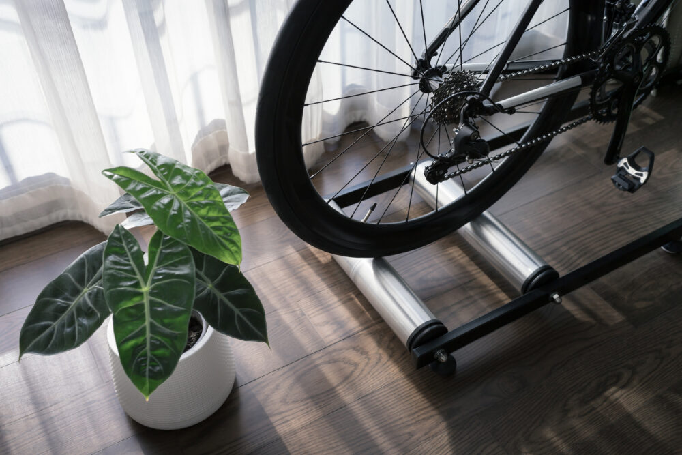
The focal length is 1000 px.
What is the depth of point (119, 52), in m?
1.591
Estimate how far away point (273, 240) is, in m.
1.727
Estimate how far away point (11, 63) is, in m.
1.518
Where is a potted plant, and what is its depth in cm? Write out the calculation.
Position in the image: (158, 295)
Opposite edges: (140, 421), (179, 162)
Apparent size = sqrt((179 - 140)^2 + (421 - 162)^2) = 262 px
Actual size ≈ 32.8 cm
Depth = focal length * actual size / apparent size = 1000 * 32.8 / 262 = 125.2 cm
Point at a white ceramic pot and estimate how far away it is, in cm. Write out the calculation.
Position in the image: (181, 386)
Opposite edges: (120, 402), (233, 367)
Apparent size = sqrt((233 - 120)^2 + (402 - 367)^2) = 118 px
Actual size ≈ 16.5 cm
Depth = focal length * actual size / apparent size = 1000 * 16.5 / 118 = 139.8 cm
